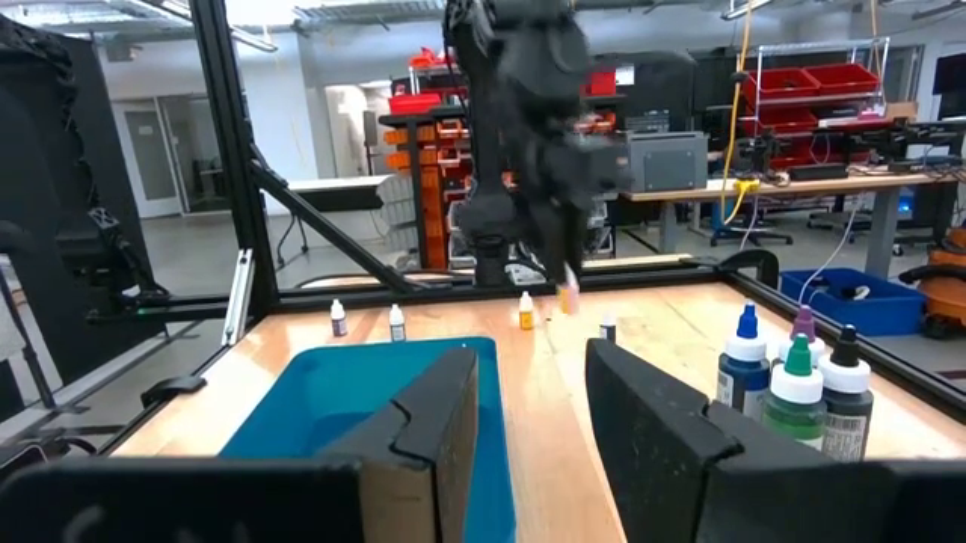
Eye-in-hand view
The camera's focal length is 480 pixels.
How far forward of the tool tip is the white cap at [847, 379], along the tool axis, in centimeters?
About 16.4cm
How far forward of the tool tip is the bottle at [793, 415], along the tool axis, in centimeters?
About 14.9cm
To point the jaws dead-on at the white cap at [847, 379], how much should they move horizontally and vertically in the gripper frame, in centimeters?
Right: 21.7cm, down: 11.3cm
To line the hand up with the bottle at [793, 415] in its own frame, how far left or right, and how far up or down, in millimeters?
Right: 176mm, down: 129mm
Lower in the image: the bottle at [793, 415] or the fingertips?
The bottle at [793, 415]
